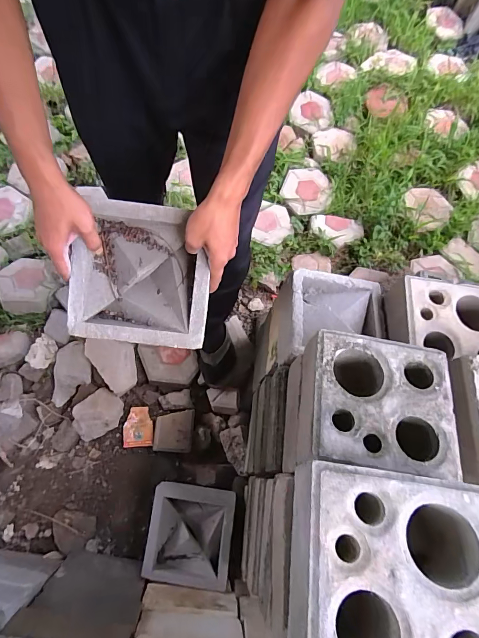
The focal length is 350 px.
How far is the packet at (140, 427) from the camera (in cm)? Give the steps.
Edges: (138, 406), (138, 447)
Real span ≈ 12.1 cm
Apparent span = 447 - 406 = 41 px
Depth = focal length × real span / apparent span = 350 × 12.1 / 41 = 103.3 cm
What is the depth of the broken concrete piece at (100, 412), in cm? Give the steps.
Edges: (75, 429), (121, 399)
Real span ≈ 15.9 cm
Apparent span = √((121 - 75)² + (429 - 399)²) = 55 px
Depth = focal length × real span / apparent span = 350 × 15.9 / 55 = 101.2 cm
